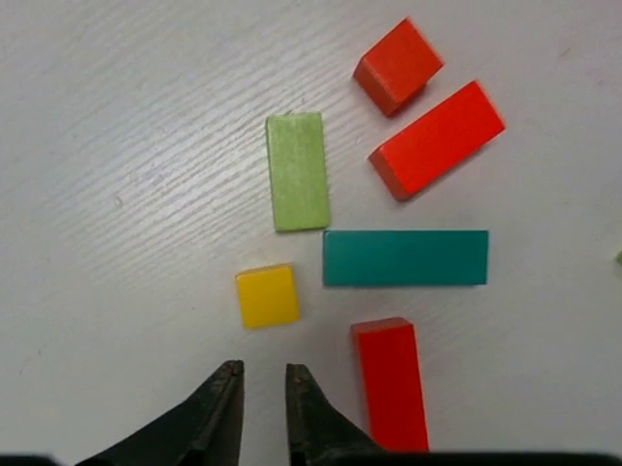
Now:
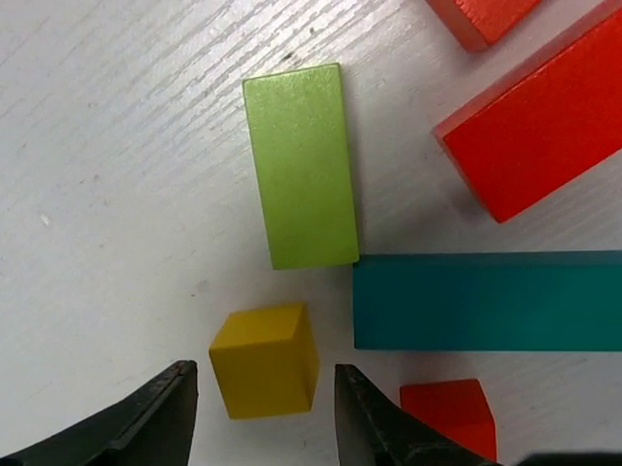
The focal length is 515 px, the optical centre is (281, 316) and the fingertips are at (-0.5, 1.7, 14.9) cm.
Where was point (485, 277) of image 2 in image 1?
[399, 237]
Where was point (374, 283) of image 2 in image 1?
[336, 242]
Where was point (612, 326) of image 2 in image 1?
[472, 268]
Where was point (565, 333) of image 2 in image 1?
[447, 273]
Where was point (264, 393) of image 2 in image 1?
[270, 310]
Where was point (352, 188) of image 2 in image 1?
[325, 184]
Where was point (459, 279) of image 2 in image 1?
[385, 239]
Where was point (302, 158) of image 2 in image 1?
[297, 165]
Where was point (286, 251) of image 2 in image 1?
[285, 220]
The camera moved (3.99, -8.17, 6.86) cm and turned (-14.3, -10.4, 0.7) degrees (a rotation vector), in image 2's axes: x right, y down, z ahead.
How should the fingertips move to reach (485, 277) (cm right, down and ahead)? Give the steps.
Match in image 1: (399, 237)
Lens distortion: small
Corrected for the turn = (399, 237) rotated by (14.3, 10.4, -0.7) degrees = (515, 84)
Disparity in y = 84 - 277 = -193 px
Pixels from centre = 84 - 316 = -232 px
Depth = (focal length * move down - pixels from centre * move ahead) / disparity = (515 * (-8.17) - (-232) * 6.86) / (-193) = (-4207.55 - (-1591.52)) / (-193) = -2616.03 / (-193) = 13.6 cm
Right of the camera = (x - centre x) * depth / focal length = (485 - 281) * 13.6 / 515 = 5.4 cm
Down from the camera = (y - centre y) * depth / focal length = (277 - 316) * 13.6 / 515 = -1.0 cm
Offset = (right, down, depth) - fingertips = (5.4, -1.0, 13.6) - (-0.5, 1.7, 14.9) = (5.9, -2.7, -1.3) cm
Between the fingers? no
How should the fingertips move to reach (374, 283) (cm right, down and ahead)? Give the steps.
Match in image 1: (336, 242)
Lens distortion: small
Corrected for the turn = (336, 242) rotated by (14.3, 10.4, -0.7) degrees = (440, 95)
Disparity in y = 95 - 283 = -188 px
Pixels from centre = 95 - 316 = -221 px
Depth = (focal length * move down - pixels from centre * move ahead) / disparity = (515 * (-8.17) - (-221) * 6.86) / (-188) = (-4207.55 - (-1516.06)) / (-188) = -2691.49 / (-188) = 14.3 cm
Right of the camera = (x - centre x) * depth / focal length = (374 - 281) * 14.3 / 515 = 2.6 cm
Down from the camera = (y - centre y) * depth / focal length = (283 - 316) * 14.3 / 515 = -0.9 cm
Offset = (right, down, depth) - fingertips = (2.6, -0.9, 14.3) - (-0.5, 1.7, 14.9) = (3.1, -2.6, -0.6) cm
Between the fingers? no
